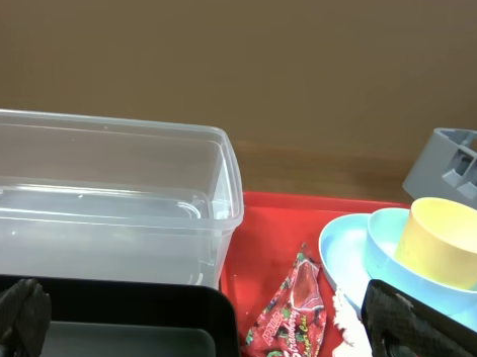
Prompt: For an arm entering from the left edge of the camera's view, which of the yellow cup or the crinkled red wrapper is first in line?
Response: the crinkled red wrapper

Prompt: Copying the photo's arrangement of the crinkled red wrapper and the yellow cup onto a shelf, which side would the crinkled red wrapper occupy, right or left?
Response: left

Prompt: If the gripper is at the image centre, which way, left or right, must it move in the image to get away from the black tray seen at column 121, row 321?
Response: right

